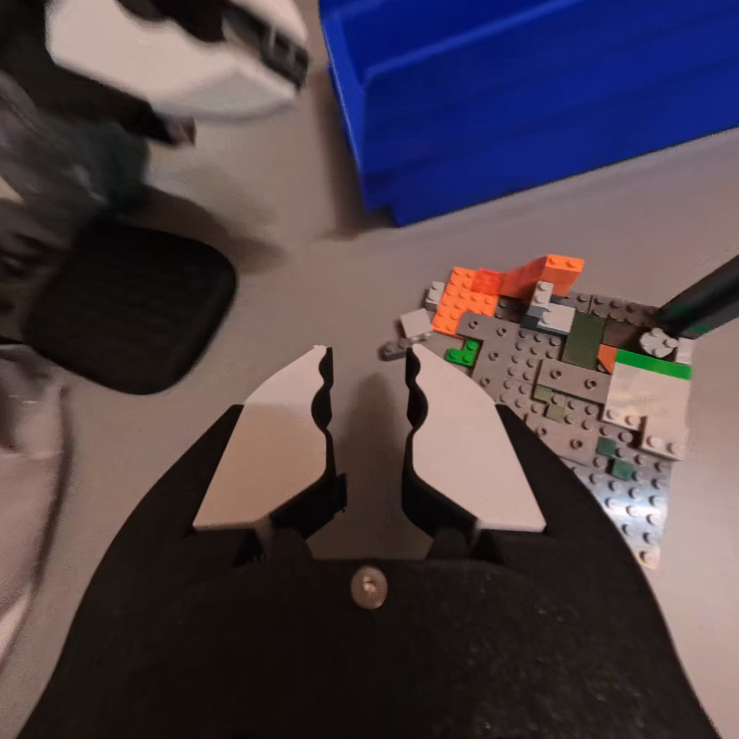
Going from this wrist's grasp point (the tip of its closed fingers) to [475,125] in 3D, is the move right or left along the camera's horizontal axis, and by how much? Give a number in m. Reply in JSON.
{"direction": "right", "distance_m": 0.056}

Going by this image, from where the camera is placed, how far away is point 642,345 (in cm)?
16.1

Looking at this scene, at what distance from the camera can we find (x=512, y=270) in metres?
0.186

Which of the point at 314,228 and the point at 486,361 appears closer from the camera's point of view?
the point at 486,361

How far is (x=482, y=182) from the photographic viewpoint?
0.203m

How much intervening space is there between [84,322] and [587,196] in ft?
1.206

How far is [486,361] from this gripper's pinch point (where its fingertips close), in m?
0.072

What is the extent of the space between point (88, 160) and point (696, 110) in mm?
405

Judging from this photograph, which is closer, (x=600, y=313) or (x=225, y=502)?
(x=225, y=502)

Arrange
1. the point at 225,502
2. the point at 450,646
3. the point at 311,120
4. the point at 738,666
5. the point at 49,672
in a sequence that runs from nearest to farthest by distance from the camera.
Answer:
the point at 450,646
the point at 225,502
the point at 738,666
the point at 49,672
the point at 311,120

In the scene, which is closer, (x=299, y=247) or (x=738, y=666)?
(x=738, y=666)

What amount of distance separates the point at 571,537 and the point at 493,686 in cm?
3.2

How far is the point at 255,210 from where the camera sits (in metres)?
0.267

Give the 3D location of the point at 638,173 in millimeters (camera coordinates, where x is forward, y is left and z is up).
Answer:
(205, -178, 130)

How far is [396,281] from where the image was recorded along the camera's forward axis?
213mm

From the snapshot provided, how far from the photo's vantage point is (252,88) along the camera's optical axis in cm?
11.4

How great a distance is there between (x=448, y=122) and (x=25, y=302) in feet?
1.164

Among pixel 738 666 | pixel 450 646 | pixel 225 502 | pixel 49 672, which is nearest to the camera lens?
pixel 450 646

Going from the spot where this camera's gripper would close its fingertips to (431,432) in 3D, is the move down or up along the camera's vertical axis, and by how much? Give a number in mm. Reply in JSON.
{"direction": "down", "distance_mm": 26}

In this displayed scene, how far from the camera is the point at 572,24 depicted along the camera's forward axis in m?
0.129

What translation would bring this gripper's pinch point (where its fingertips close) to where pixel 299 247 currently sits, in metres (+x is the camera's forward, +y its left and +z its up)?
(0.098, 0.055, 0.086)

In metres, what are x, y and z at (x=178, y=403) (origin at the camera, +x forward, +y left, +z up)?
(0.212, 0.131, -0.023)

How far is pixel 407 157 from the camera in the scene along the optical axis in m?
0.174

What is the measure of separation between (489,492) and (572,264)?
0.134 meters

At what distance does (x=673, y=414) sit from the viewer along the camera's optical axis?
0.147 metres

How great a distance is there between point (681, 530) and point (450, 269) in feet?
0.577

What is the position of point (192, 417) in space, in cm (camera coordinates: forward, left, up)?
(20.6, 11.7, -3.2)
